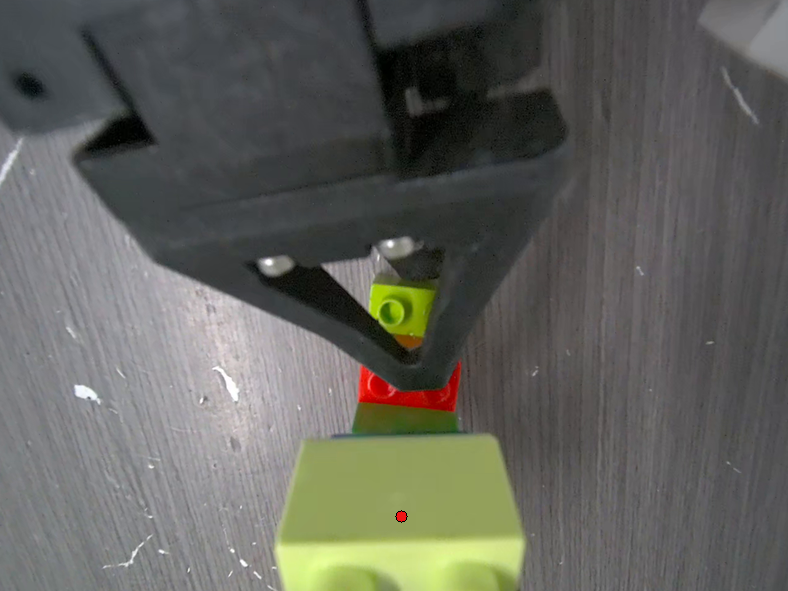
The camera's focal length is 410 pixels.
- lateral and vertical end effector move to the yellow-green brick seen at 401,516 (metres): left 0.002 / up 0.039
